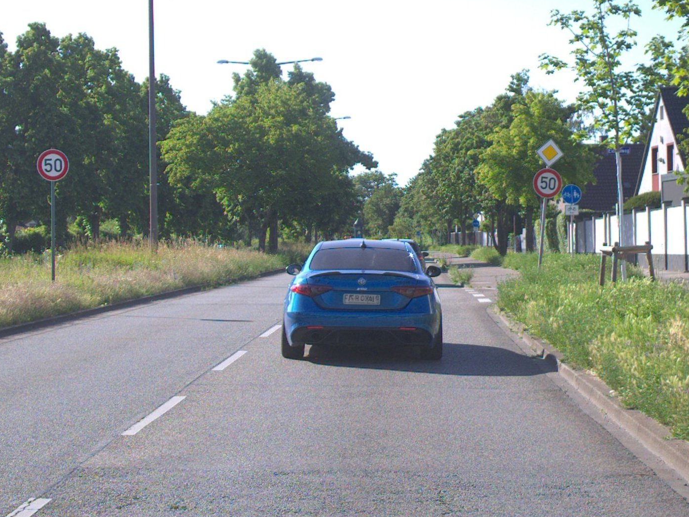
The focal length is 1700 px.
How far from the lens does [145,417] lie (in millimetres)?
13872

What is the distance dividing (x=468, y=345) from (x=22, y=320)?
7.02m

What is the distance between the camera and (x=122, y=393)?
52.2ft

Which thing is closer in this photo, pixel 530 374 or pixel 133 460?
pixel 133 460

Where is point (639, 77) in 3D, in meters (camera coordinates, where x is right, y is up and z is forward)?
(4.40, 2.68, 25.33)

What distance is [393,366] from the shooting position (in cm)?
1926

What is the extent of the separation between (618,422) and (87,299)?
18090 millimetres

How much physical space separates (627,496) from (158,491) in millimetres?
2764

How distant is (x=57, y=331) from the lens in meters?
25.6

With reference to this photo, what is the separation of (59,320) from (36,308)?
3.20ft

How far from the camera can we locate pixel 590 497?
994cm

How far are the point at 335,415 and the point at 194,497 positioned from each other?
176 inches

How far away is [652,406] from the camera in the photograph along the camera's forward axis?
13153 millimetres

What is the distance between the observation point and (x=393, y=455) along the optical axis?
11.8m

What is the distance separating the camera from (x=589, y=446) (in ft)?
40.6

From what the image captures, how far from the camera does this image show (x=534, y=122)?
6654 centimetres

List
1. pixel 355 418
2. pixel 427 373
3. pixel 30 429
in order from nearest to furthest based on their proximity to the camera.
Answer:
pixel 30 429 → pixel 355 418 → pixel 427 373

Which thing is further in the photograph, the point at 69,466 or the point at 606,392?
the point at 606,392

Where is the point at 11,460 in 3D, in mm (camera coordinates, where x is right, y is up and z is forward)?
(-2196, -1319, 11231)

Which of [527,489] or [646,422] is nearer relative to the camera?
[527,489]

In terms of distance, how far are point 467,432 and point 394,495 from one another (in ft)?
10.2

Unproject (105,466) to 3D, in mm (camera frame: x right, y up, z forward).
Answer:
(-1517, -1312, 10834)

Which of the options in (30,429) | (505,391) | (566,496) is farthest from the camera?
(505,391)
